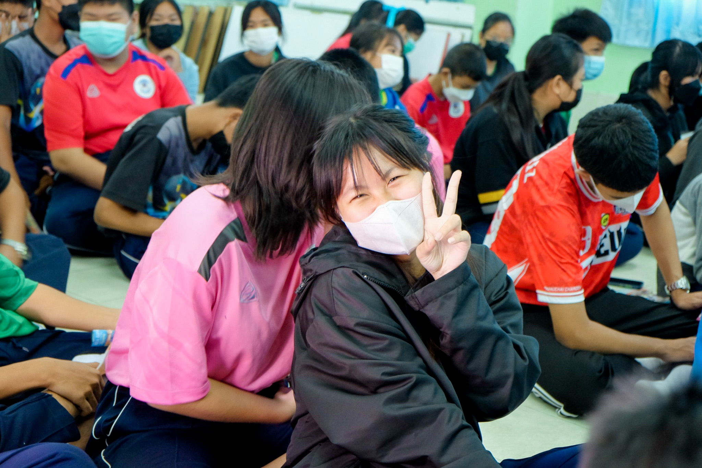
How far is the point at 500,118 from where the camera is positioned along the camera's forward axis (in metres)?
2.43

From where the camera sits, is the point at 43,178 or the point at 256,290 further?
the point at 43,178

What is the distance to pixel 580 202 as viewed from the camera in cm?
174

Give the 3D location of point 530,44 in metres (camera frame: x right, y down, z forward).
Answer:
(1.66, -1.75, 5.73)

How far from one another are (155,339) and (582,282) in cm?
137

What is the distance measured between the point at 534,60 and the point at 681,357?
1230 millimetres

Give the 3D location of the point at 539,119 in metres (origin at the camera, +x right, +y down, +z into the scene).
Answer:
(0.76, -0.46, 2.51)

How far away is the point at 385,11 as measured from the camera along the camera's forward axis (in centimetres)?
436

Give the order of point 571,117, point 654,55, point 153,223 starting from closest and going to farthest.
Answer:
1. point 153,223
2. point 654,55
3. point 571,117

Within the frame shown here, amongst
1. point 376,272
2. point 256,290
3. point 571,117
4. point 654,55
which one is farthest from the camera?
point 571,117

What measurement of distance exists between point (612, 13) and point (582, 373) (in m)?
4.74

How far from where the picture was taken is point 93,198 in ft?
9.03

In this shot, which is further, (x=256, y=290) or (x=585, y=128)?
(x=585, y=128)

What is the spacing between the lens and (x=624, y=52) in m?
5.67

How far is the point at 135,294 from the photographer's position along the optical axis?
3.51 ft

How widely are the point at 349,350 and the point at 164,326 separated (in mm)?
346

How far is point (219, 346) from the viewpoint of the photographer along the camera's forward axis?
1.13 metres

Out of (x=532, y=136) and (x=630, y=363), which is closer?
(x=630, y=363)

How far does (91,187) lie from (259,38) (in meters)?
1.44

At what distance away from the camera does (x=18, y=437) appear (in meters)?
1.12

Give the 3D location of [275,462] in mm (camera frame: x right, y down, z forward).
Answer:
(-141, 425, 1159)

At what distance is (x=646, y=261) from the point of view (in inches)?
130

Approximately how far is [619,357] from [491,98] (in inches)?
48.1
